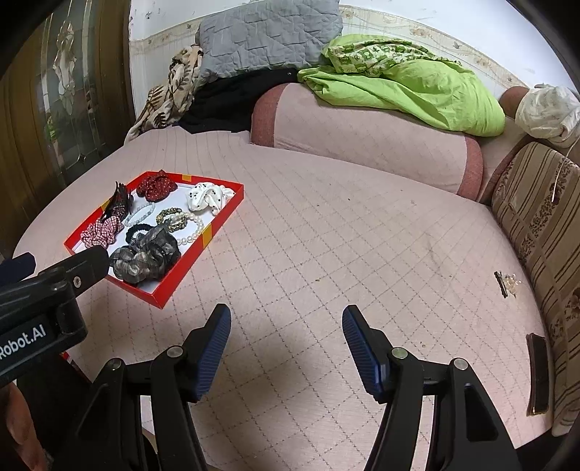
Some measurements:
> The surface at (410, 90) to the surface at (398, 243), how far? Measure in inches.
19.4 inches
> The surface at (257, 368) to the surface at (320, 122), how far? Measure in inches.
25.0 inches
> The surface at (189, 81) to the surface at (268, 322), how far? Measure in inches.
35.9 inches
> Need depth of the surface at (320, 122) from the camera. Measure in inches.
22.7 inches
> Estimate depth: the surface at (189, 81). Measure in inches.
24.7 inches
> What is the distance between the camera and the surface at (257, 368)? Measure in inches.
8.0 inches
